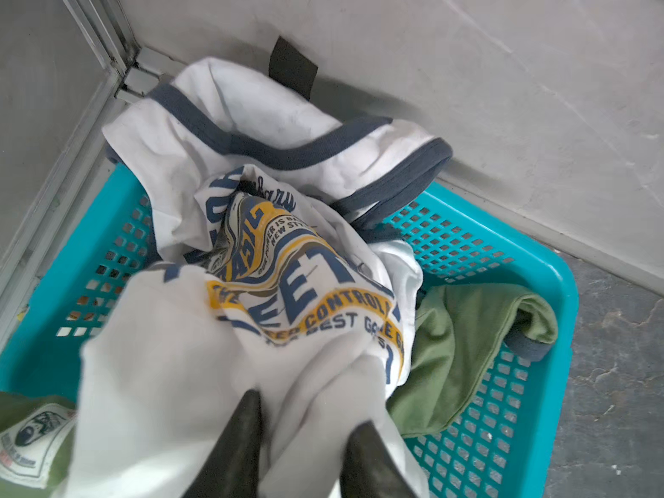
Q: With respect to the sewn label seen at (18, 453), does a rightward slide of the gripper in the camera image move it away from it or toward it? Return JSON.
A: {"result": "away from it"}
Q: Which horizontal direction in the image must a gripper holding the navy-trimmed strap seen at (226, 143) go to deliver it to the sewn label seen at (18, 453), right or left? Return JSON.
A: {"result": "left"}
Q: Is it true that the navy-trimmed strap seen at (226, 143) is anywhere but the left half of the image? Return JSON.
A: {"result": "no"}
